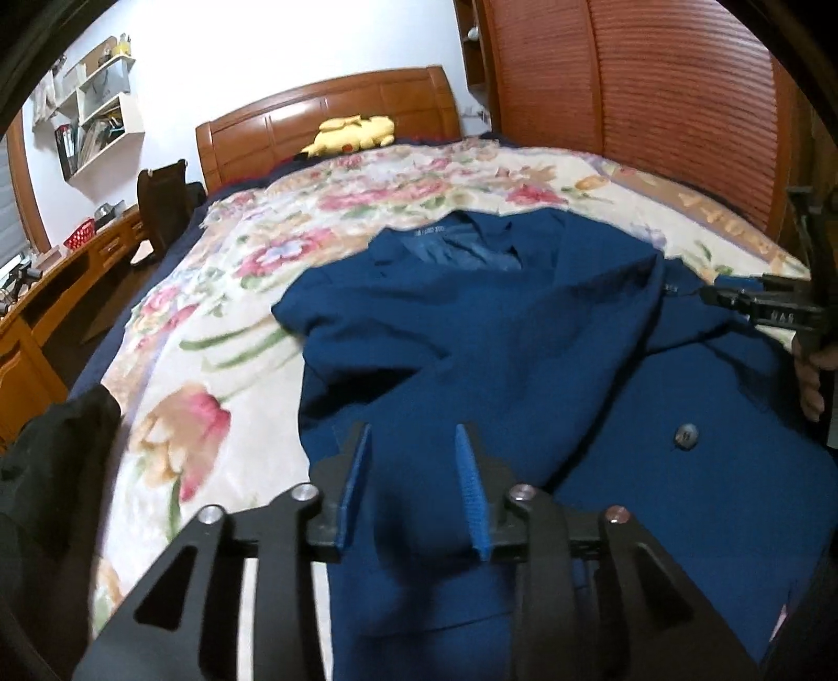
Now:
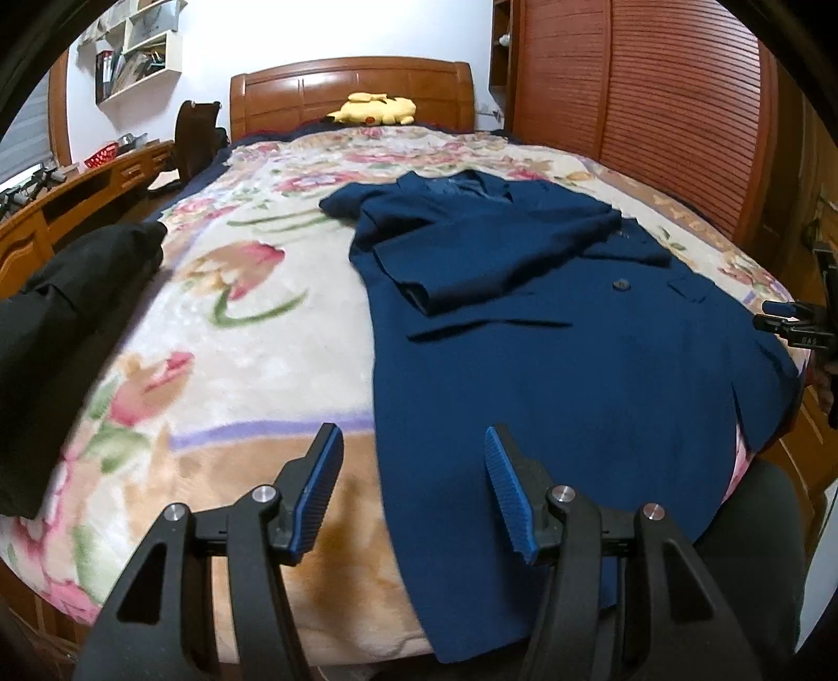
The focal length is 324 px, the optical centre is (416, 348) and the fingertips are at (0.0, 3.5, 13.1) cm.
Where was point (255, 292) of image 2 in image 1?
[203, 492]
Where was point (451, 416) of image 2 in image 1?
out of view
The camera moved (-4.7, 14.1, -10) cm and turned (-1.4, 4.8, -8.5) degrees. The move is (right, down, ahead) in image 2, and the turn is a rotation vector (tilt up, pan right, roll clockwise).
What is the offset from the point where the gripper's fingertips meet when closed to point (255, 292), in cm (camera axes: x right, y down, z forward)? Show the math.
Match in image 1: (203, 492)
Lens distortion: too large to triangulate
Depth ≈ 28.5 cm
Right of the camera ≈ -15.8 cm
Down from the camera ≈ -5.5 cm
Offset = (right, down, depth) - fingertips = (-15.8, -5.5, 28.5) - (0.0, 3.5, 13.1) = (-15.8, -9.0, 15.4) cm
Is that point where the fingertips would close? no
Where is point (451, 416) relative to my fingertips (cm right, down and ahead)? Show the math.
Match in image 1: out of view, so can't triangulate
Depth ≈ 15.8 cm
Right of the camera = (x - centre x) · depth / focal length = (451 - 416) · 15.8 / 324 = 1.7 cm
Down from the camera = (y - centre y) · depth / focal length = (416 - 348) · 15.8 / 324 = 3.3 cm
Offset = (right, down, depth) - fingertips = (1.7, 3.3, 15.8) - (0.0, 3.5, 13.1) = (1.7, -0.2, 2.7) cm
Is that point where the fingertips would close? no
